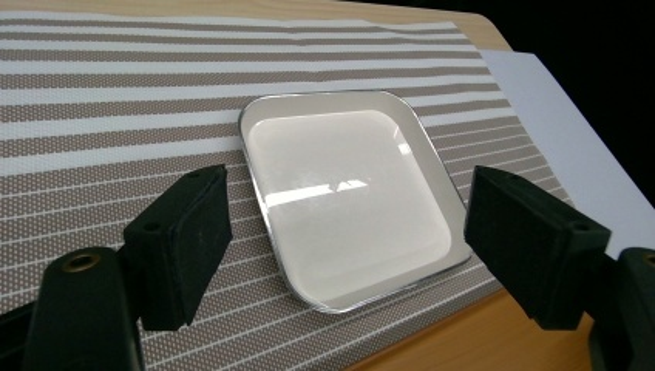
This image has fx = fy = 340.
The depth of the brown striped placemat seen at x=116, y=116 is 208 mm.
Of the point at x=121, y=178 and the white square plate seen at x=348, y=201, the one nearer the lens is the point at x=121, y=178.
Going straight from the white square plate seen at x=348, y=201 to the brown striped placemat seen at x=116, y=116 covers 159 mm.
